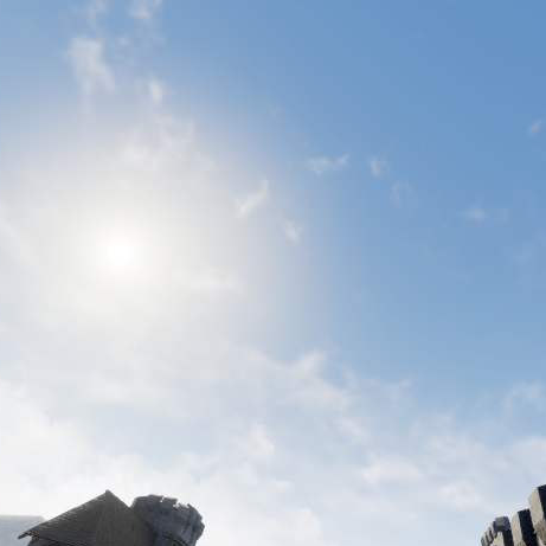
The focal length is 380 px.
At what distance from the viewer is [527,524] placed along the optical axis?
1607 centimetres

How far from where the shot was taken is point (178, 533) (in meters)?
44.2

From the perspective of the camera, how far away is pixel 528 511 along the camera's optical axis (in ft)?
54.0

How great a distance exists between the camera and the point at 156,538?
4441cm

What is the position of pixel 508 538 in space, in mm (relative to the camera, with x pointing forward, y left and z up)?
(18051, -12260, -13891)

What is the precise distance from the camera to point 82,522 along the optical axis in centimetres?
3396

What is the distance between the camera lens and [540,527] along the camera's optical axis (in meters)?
14.2

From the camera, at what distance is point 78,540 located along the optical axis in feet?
105

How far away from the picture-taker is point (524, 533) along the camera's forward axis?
15.8m

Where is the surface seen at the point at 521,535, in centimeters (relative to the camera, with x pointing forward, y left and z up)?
(1577, -1131, -1204)

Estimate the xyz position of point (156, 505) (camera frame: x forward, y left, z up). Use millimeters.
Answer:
(46873, 14831, -30335)

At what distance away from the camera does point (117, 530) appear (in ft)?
121
